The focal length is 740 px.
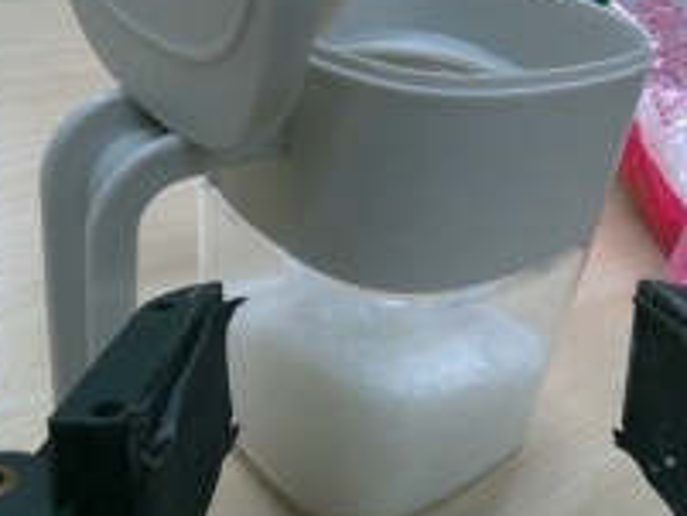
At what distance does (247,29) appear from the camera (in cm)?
8.3

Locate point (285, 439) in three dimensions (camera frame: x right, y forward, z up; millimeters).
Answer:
(-12, 157, -38)

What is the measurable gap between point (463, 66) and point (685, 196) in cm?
12.7

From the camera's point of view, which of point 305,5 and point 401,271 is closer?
point 305,5

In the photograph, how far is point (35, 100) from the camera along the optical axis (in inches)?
13.35

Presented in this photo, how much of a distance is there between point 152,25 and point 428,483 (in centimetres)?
11.0

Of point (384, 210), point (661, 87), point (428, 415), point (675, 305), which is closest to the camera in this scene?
point (675, 305)

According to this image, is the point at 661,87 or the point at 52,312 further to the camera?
the point at 661,87

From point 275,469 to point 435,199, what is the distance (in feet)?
0.263

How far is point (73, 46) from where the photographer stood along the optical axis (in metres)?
0.402

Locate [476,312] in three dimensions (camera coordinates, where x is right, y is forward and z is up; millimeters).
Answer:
(25, 138, -10)

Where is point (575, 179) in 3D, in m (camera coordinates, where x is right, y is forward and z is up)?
(0.040, 0.127, 0.014)

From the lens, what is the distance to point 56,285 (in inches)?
5.01

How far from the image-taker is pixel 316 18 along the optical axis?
82mm

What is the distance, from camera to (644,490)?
0.598ft

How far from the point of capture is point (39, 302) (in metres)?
0.221

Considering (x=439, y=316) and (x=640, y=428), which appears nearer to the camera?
(x=640, y=428)

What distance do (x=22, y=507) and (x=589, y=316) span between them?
0.210m

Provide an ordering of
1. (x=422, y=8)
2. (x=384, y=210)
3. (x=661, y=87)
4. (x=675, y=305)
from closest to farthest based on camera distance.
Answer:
(x=675, y=305)
(x=384, y=210)
(x=422, y=8)
(x=661, y=87)

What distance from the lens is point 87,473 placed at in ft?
0.228

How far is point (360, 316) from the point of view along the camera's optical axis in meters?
0.134

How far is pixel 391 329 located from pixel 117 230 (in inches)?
2.03

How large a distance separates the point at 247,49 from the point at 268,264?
2.37 inches
